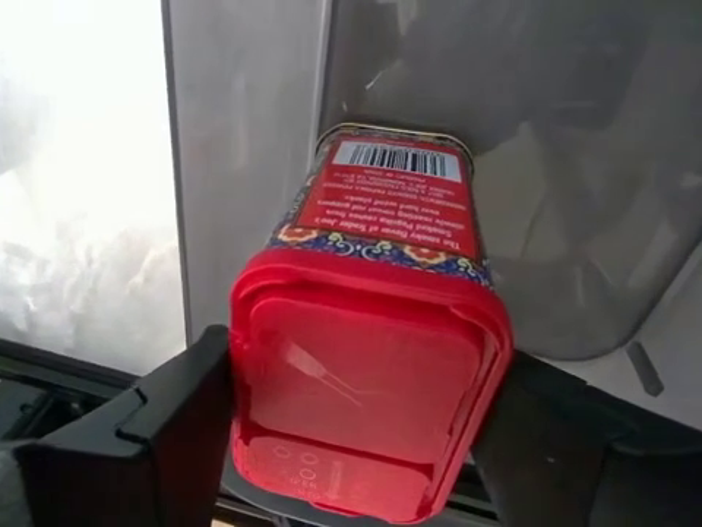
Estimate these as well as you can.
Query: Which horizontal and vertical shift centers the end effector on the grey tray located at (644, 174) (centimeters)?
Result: 9.8 cm right, 3.3 cm up.
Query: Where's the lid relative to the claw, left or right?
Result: Left.
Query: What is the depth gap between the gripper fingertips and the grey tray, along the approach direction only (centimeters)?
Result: 5.1 cm.
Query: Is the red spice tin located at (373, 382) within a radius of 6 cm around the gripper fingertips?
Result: Yes.
